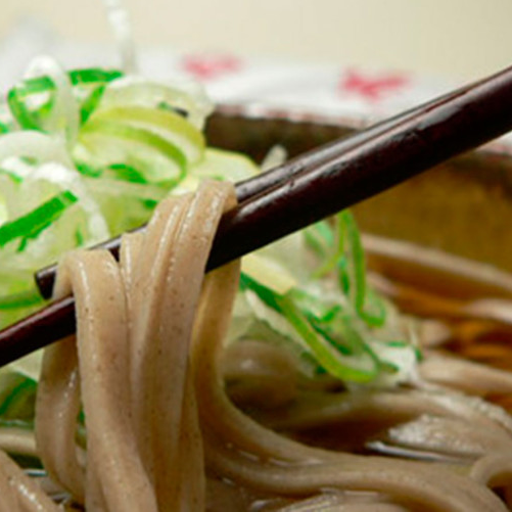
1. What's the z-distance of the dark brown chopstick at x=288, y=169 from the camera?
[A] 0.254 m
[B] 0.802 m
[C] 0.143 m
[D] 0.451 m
[A]
